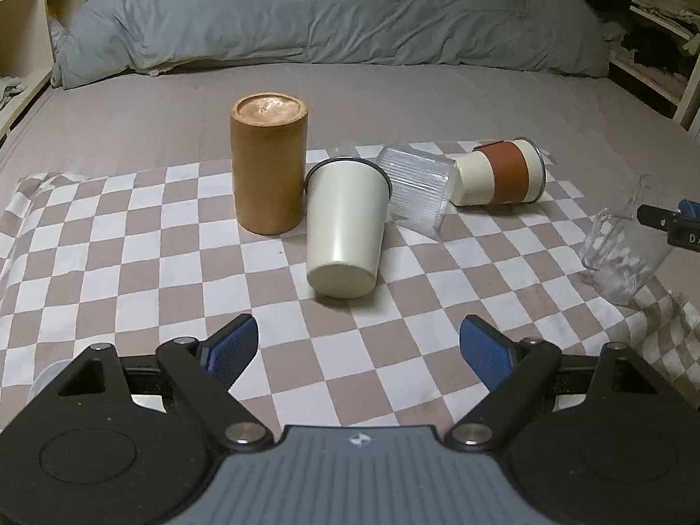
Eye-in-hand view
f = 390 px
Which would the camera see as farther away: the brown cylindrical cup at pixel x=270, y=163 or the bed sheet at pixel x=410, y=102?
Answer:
bed sheet
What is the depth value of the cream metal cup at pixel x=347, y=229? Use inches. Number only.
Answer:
11.9
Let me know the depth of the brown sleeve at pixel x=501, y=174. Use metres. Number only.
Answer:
0.400
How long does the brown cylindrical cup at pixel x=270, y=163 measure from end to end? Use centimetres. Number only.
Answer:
13.5
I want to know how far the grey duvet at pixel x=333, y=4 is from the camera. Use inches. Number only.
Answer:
34.8
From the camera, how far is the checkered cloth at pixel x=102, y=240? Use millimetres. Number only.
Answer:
324
